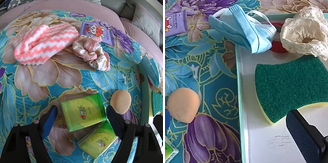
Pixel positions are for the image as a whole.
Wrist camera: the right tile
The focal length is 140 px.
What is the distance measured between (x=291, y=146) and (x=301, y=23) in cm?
17.0

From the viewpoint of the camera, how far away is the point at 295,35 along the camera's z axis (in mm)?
191

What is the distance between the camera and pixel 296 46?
0.169 m

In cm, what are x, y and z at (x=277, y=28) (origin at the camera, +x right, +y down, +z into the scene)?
(5.5, -8.9, 22.3)

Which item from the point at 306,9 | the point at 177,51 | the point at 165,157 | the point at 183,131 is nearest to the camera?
the point at 165,157

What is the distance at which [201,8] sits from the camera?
0.934 ft

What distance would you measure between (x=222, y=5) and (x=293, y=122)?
0.288m

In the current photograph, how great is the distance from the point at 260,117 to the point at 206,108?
0.242 ft

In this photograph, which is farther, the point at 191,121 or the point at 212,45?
the point at 212,45

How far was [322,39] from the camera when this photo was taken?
0.182 meters

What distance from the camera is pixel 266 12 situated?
0.264 m

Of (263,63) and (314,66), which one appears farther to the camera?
(263,63)

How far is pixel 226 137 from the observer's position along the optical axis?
170mm

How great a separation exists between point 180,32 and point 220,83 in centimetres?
14.8

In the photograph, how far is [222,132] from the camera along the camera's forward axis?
0.569ft

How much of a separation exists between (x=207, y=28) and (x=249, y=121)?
0.634 feet

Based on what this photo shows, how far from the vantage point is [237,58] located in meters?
0.185

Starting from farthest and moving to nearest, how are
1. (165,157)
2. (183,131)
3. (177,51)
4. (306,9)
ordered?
(177,51), (306,9), (183,131), (165,157)

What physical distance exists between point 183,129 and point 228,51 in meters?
0.143

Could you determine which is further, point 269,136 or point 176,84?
point 176,84

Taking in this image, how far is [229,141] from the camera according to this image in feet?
0.551

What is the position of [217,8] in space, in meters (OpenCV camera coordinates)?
(-0.063, -0.167, 0.281)

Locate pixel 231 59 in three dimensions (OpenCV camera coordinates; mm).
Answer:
(-23, -34, 217)
